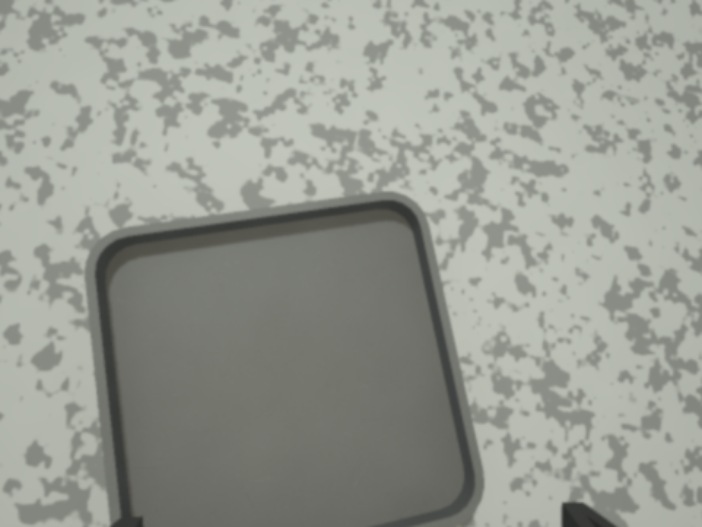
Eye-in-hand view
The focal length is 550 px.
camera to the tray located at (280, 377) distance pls From where the picture was taken, the tray located at (280, 377) is about 0.164 m away.
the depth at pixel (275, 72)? From the lens, pixel (275, 72) is about 0.188 m away.
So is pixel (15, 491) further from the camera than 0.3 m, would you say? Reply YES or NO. NO.
